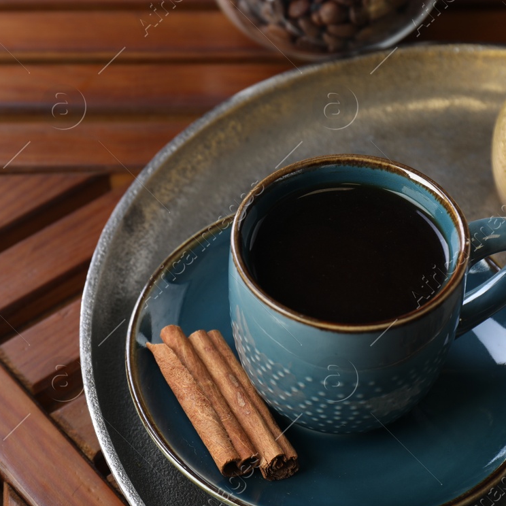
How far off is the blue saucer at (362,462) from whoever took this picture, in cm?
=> 47.2 cm
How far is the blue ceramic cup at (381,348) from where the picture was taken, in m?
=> 0.432 m
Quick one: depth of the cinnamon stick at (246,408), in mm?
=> 483 mm
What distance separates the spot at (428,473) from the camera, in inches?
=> 18.4 in
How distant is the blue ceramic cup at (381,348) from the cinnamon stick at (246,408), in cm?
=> 7.0 cm
